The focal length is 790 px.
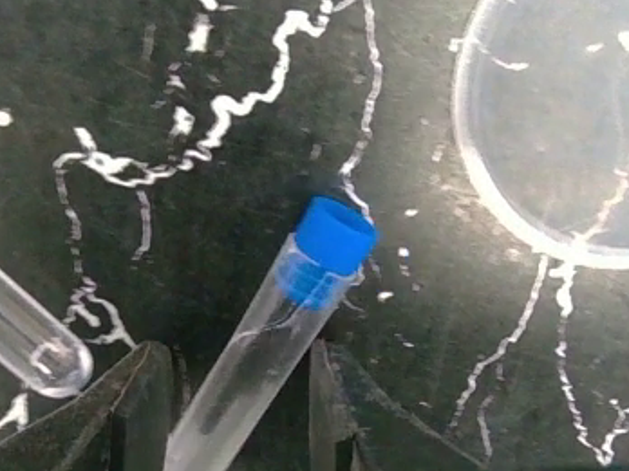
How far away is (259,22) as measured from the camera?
0.129 m

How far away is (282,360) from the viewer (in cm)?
14.8

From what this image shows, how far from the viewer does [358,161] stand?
13.8cm

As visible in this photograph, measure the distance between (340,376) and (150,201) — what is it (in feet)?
0.158

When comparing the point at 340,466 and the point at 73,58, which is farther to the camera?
the point at 73,58

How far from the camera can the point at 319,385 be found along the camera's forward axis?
0.433ft

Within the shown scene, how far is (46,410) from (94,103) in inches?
2.57

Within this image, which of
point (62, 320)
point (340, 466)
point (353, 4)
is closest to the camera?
point (340, 466)

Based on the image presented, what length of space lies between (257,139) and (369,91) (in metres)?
0.021

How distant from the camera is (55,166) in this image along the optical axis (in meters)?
0.138

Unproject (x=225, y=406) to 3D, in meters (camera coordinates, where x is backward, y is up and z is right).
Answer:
(-0.153, -0.034, -0.018)

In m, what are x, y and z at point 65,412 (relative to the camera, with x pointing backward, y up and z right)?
(-0.103, -0.024, -0.034)

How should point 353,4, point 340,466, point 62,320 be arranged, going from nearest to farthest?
1. point 340,466
2. point 353,4
3. point 62,320

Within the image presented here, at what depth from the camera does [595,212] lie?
0.141 m

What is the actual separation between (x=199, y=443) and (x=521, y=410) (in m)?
0.065

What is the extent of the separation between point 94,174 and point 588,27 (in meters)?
0.087

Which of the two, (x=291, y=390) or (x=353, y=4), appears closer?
(x=353, y=4)

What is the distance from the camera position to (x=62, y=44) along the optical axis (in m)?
0.130

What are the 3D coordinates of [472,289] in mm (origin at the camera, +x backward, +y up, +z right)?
(-146, -10, 29)

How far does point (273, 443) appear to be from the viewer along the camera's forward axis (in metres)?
0.159

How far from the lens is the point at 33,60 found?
0.131 metres

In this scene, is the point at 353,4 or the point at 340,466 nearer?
the point at 340,466

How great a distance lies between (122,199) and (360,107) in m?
0.045
